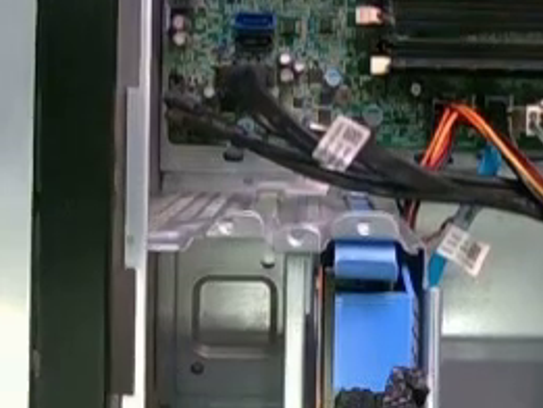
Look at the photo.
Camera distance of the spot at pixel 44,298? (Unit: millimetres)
205mm
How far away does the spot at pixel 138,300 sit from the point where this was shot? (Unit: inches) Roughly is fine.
8in
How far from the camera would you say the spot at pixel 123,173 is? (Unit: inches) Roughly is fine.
8in
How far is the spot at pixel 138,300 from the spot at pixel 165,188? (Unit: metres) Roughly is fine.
0.16m
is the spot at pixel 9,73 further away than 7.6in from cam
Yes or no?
yes
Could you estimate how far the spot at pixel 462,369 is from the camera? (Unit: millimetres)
381mm
